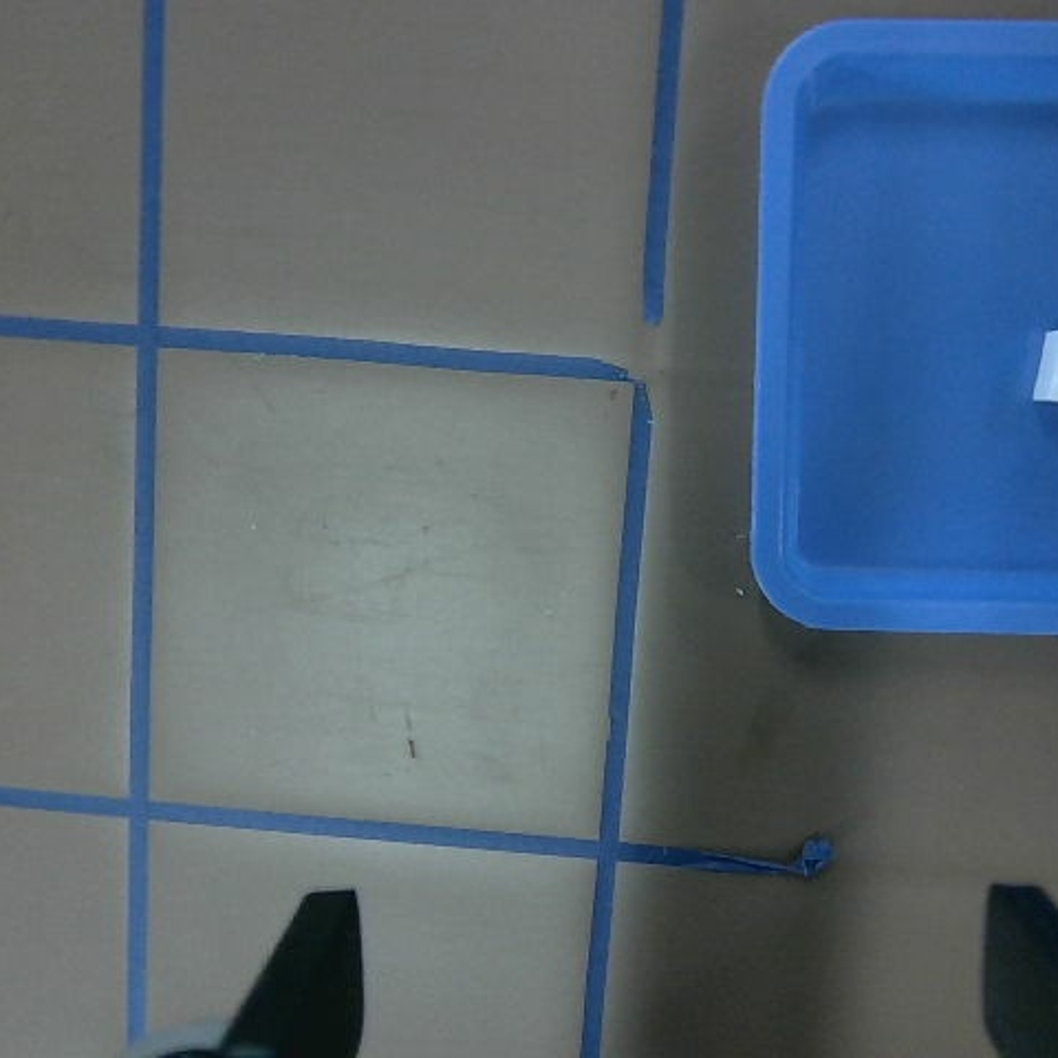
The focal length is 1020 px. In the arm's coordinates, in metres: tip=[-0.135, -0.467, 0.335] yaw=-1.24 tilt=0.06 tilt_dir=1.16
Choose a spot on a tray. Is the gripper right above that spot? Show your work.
Tray: pixel (880, 508)
Spot straight below the gripper: (661, 600)
Error right in the picture ≈ 0.106 m
Error up in the picture ≈ 0.043 m
Picture right, in the arm's axes = (cos(yaw), sin(yaw)) = (cos(-1.24), sin(-1.24)) = (0.325, -0.946)
Picture up, in the arm's axes = (-sin(yaw), cos(yaw)) = (0.946, 0.325)
Move = error right · picture right + error up · picture up = 0.106 · (0.325, -0.946) + 0.043 · (0.946, 0.325) = (0.075, -0.086) m
New position = tip + move = (-0.135, -0.467) + (0.075, -0.086) = (-0.060, -0.553) m
Length of the move = √(0.075² + (-0.086)²) = 0.114 m
Lined up (within 0.02 m)? 0.114 ≥ 0.02, so no
